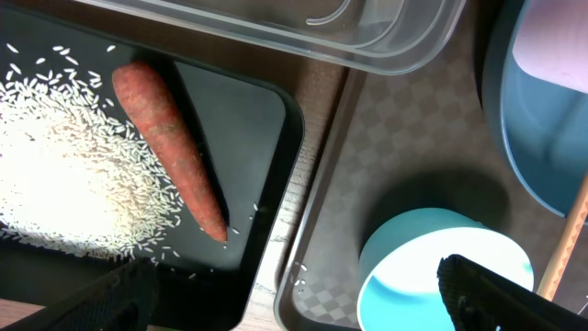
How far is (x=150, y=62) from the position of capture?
0.596ft

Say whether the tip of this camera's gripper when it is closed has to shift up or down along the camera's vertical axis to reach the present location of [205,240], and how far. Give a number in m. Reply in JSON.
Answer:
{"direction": "down", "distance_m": 0.024}

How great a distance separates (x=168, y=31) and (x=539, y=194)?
0.24m

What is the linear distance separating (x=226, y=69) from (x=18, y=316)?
0.936 feet

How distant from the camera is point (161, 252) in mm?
235

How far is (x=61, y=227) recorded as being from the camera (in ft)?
0.73

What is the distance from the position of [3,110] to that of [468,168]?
0.32 metres

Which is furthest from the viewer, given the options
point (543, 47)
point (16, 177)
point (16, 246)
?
point (16, 246)

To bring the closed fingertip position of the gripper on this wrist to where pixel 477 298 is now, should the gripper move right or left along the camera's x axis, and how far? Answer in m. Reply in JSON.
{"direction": "right", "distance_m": 0.046}

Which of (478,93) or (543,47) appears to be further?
(478,93)

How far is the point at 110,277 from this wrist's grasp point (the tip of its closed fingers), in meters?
0.05

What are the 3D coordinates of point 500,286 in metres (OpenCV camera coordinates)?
(0.048, 0.029, 0.070)

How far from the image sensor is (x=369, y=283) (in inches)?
9.64

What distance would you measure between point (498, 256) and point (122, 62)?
0.28m

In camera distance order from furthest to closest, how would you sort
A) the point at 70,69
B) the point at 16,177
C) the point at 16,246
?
the point at 16,246, the point at 16,177, the point at 70,69

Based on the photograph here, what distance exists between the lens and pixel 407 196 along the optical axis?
0.733 feet

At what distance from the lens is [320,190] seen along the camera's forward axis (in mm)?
219

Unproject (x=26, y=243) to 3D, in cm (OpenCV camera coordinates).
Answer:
(-20.8, 5.9, 22.7)

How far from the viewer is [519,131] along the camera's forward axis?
0.20m

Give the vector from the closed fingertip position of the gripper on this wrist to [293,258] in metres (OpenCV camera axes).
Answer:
(-0.001, 0.041, 0.145)

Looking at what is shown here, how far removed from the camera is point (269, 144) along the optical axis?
20.5 cm

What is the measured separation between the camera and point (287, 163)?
20.2 centimetres

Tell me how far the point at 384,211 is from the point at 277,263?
0.10m

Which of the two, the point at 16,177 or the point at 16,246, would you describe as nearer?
the point at 16,177

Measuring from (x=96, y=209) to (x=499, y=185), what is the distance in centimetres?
29.9

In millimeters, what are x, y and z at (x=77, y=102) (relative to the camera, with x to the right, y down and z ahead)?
(-139, -40, 188)

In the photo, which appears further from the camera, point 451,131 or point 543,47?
point 451,131
